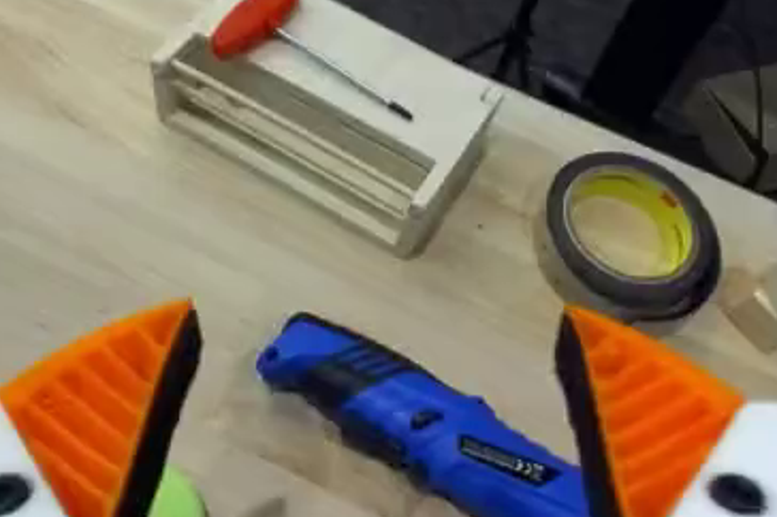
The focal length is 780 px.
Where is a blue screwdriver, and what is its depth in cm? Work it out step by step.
Location: (438, 441)
Opposite edges: (416, 483), (470, 395)
Apparent size = sqrt((470 - 416)^2 + (483 - 395)^2) = 103 px
Real size: about 5.1 cm
Depth = focal length * real size / apparent size = 780 * 5.1 / 103 = 38.6 cm
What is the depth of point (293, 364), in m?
0.39
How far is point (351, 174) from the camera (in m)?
0.47
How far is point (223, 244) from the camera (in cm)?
46.0
